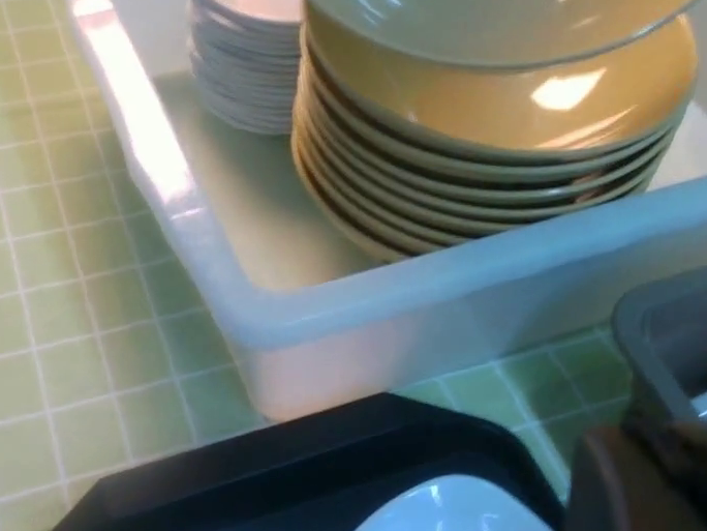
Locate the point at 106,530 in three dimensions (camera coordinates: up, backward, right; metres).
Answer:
(-0.128, -0.451, -0.119)

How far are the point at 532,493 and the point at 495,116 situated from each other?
0.200 m

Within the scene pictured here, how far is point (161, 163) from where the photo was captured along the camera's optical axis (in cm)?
45.8

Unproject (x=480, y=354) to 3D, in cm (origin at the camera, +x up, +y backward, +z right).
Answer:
(-5.1, -54.0, 7.2)

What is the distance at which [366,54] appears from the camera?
0.476m

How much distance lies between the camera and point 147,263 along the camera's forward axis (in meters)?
0.580

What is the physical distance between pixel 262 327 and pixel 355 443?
11.6cm

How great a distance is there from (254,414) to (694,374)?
249mm

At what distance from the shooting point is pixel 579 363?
558 millimetres

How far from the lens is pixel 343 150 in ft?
1.632

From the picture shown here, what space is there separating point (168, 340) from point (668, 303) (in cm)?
27.4

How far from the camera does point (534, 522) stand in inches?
19.39

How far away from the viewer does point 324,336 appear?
41.2cm

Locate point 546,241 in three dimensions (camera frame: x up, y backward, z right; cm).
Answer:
(1.1, -44.3, 9.0)

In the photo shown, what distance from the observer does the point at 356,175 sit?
1.638ft

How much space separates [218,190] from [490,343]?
21.6cm

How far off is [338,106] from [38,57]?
0.336 metres

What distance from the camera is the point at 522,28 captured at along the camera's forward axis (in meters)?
0.408
